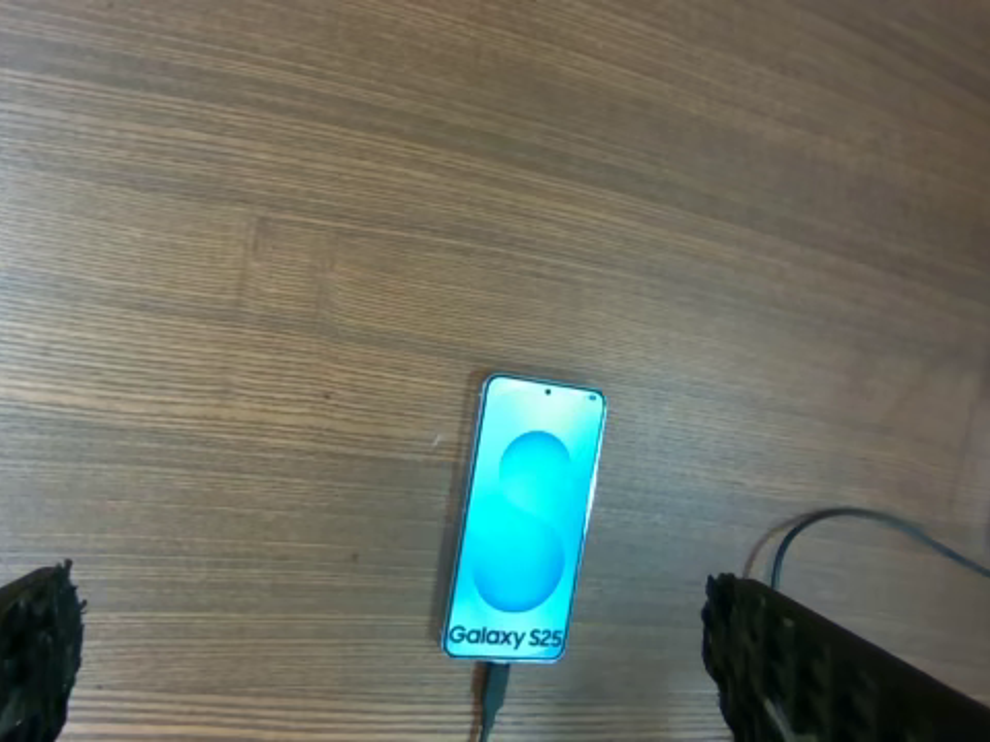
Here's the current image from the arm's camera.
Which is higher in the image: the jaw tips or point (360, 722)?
the jaw tips
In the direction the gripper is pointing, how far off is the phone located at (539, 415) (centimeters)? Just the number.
22.7
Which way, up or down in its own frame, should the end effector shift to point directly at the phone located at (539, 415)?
down
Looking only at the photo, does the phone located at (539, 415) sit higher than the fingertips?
yes
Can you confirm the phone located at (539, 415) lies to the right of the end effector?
yes
